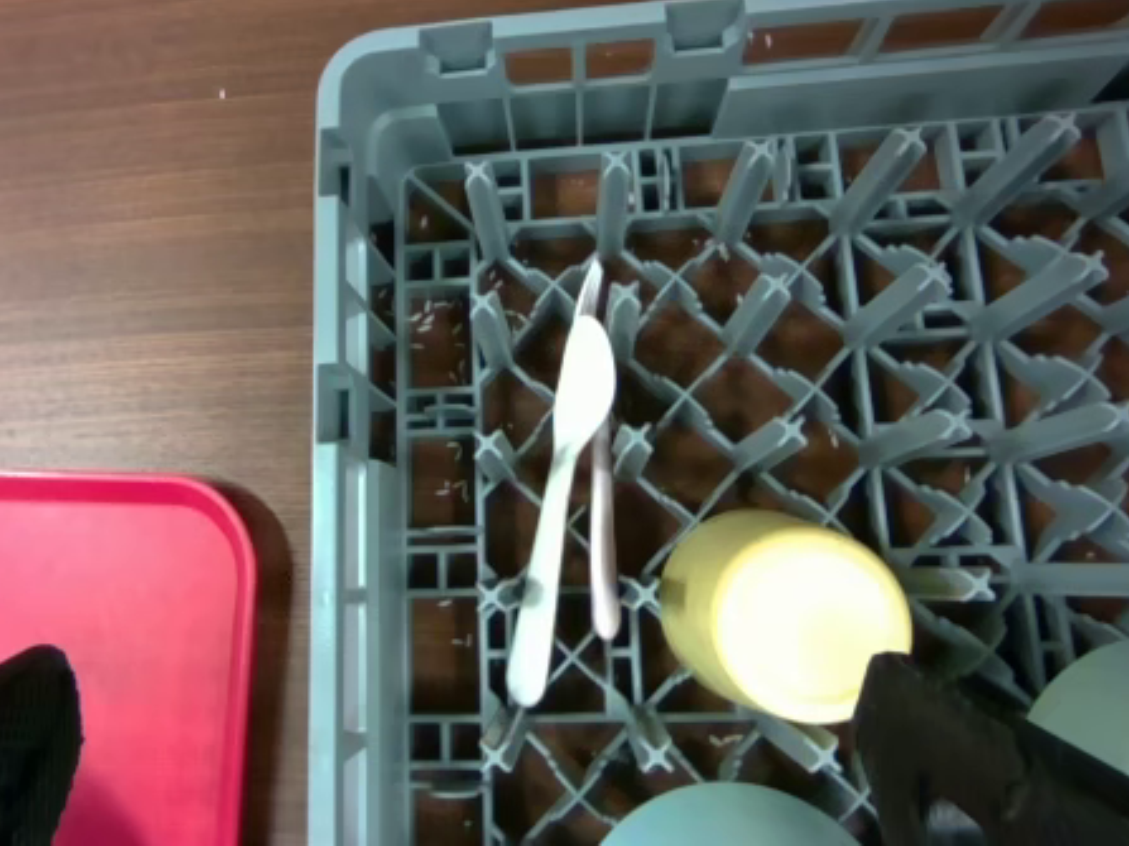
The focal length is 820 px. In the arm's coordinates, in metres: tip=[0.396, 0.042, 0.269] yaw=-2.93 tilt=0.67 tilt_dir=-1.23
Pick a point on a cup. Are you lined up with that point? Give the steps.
Cup: pixel (781, 594)
Going straight down, the gripper lands at: (532, 618)
Error right in the picture ≈ 0.076 m
Error up in the picture ≈ 0.010 m
Picture right, in the arm's axes = (cos(yaw), sin(yaw)) = (cos(-2.93), sin(-2.93)) = (-0.978, -0.210)
Picture up, in the arm's axes = (-sin(yaw), cos(yaw)) = (0.210, -0.978)
Move = error right × picture right + error up × picture up = 0.076 × (-0.978, -0.210) + 0.010 × (0.210, -0.978) = (-0.072, -0.026) m
Goal = tip + move = (0.396, 0.042) + (-0.072, -0.026) = (0.324, 0.016) m
Length of the move = √((-0.072)² + (-0.026)²) = 0.077 m
Lined up (within 0.02 m)? 0.077 ≥ 0.02, so no
